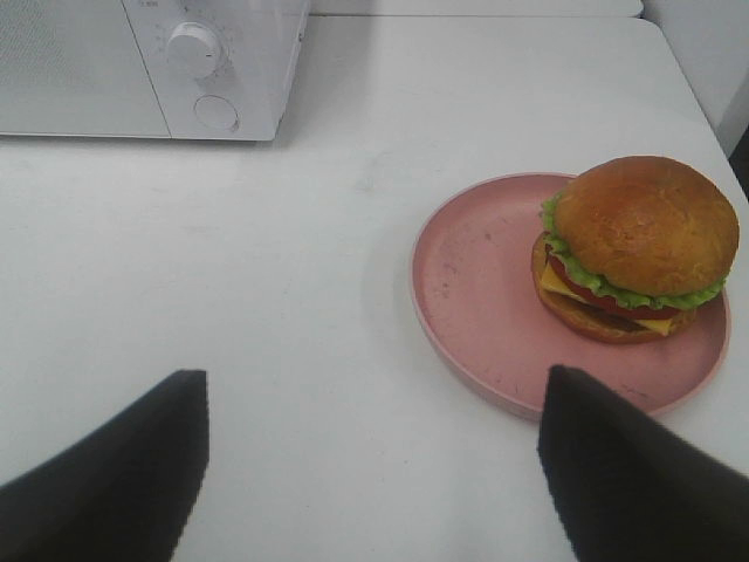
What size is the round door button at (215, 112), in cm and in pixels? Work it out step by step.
Actual span: about 3.5 cm
Opposite edges: (196, 112), (236, 112)
Apparent span = 236 - 196 = 40 px
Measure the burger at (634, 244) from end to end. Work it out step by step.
Actual span: about 11.9 cm
Opposite edges: (634, 156), (634, 342)
Apparent span = 342 - 156 = 186 px
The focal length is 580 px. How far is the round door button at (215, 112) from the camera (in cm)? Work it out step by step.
Depth = focal length * actual span / apparent span = 580 * 3.5 / 40 = 50.8 cm
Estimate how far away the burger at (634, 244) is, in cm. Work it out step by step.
Depth = focal length * actual span / apparent span = 580 * 11.9 / 186 = 37.1 cm
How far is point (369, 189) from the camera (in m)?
0.501
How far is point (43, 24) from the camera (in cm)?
44.3
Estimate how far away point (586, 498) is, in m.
0.100
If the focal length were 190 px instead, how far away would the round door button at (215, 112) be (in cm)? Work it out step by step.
Depth = focal length * actual span / apparent span = 190 * 3.5 / 40 = 16.6 cm
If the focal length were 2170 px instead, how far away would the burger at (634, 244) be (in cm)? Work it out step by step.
Depth = focal length * actual span / apparent span = 2170 * 11.9 / 186 = 138.8 cm
